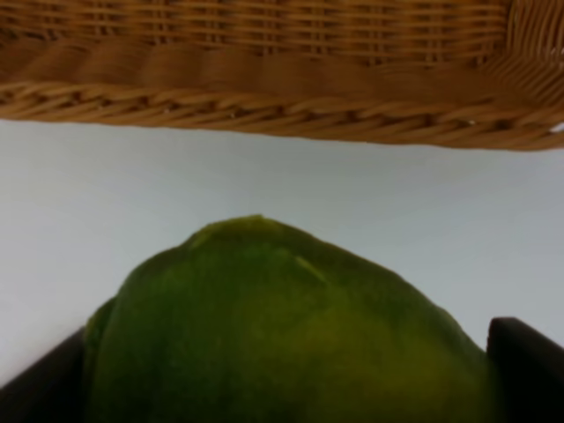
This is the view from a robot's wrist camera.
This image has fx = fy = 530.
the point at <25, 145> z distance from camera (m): 0.263
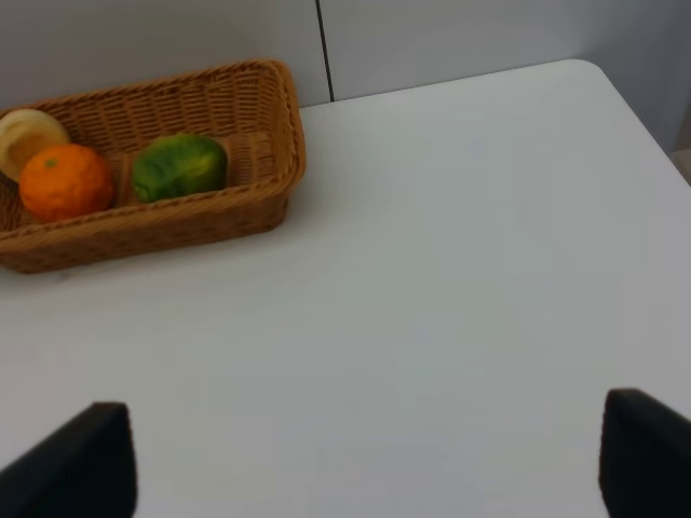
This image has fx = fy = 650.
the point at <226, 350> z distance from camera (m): 0.474
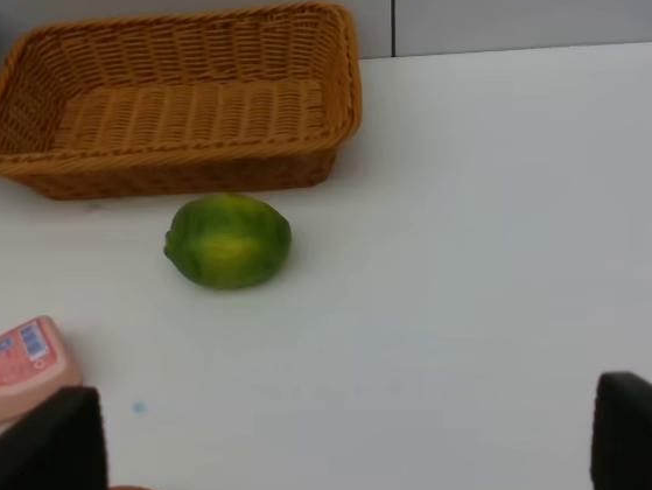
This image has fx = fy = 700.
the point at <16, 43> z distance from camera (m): 0.614
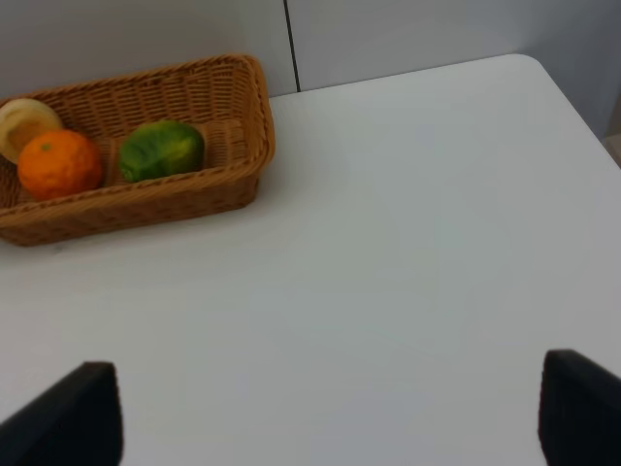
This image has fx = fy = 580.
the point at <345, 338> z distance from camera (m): 0.442
